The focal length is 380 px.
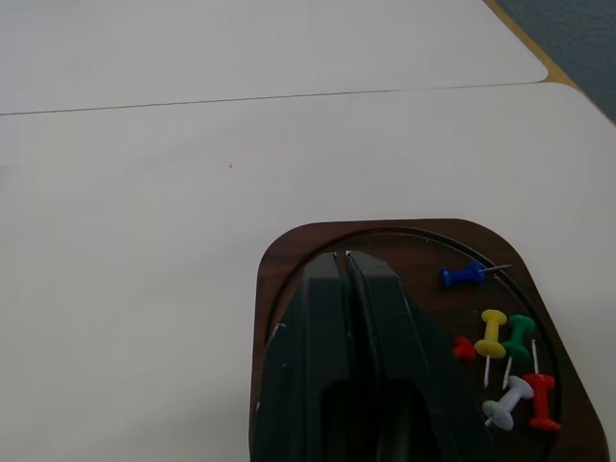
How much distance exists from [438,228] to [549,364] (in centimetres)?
6.9

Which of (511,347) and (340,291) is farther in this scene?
(511,347)

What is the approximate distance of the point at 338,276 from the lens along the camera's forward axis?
0.08 metres

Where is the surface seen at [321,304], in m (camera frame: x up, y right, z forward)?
(-0.014, 0.003, 0.070)

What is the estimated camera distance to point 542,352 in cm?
14.6

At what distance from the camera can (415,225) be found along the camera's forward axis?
0.17m

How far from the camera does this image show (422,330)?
6.6 centimetres

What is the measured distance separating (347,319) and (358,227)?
10.5 centimetres

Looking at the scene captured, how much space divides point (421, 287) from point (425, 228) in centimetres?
3.0

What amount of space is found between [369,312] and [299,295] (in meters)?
0.01

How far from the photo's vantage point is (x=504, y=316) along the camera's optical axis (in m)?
0.15

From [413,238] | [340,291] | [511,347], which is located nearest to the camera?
[340,291]

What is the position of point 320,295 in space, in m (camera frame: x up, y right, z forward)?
(-0.013, 0.003, 0.072)

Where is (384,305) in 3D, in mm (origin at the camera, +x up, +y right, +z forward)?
(-14, 14, 69)

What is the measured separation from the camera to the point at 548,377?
0.14 meters

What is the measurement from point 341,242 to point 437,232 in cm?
4.6

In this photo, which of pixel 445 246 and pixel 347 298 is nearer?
pixel 347 298

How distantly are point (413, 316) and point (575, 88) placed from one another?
0.954ft

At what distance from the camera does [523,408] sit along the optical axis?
0.13 meters

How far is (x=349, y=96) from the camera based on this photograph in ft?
0.81

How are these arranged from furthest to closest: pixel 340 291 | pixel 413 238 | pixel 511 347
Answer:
pixel 413 238
pixel 511 347
pixel 340 291

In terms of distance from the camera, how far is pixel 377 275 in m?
0.08
